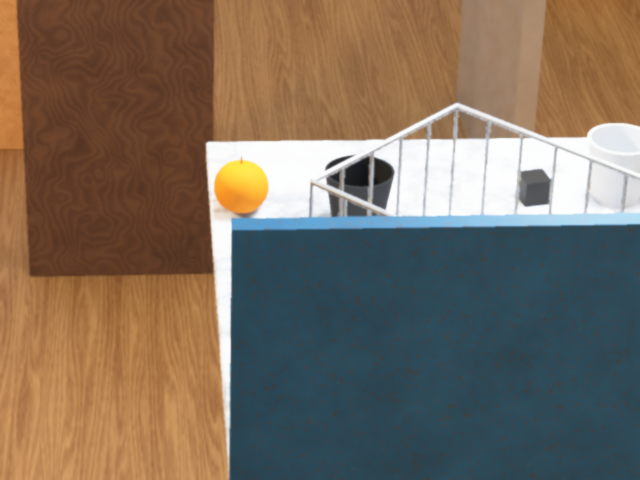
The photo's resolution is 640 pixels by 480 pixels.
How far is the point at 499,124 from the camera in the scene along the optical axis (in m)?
2.317

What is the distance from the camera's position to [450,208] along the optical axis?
2418 mm

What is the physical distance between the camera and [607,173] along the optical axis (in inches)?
100.28

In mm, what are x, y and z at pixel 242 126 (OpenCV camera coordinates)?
(-179, -262, 4764)

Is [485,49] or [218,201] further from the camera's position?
[485,49]

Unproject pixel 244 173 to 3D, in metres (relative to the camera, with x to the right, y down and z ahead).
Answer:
(-0.092, -0.081, 2.505)

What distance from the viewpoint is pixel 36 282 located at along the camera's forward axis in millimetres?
4141

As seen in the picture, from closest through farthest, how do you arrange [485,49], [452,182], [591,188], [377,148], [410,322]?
[410,322] < [377,148] < [452,182] < [591,188] < [485,49]

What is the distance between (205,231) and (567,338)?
240.3cm

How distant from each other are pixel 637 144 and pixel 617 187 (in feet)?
0.237

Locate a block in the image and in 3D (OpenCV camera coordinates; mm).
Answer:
(534, 187), at (266, -65, 2560)

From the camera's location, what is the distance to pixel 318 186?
2.178 metres

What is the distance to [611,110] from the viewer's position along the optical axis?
16.048 feet

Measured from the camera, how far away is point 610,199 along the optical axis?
8.426 ft

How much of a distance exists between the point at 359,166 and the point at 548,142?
314mm

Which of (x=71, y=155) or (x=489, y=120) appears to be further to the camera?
(x=71, y=155)

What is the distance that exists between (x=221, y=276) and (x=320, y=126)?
2.390 metres

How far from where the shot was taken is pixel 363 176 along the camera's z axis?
2.521 meters
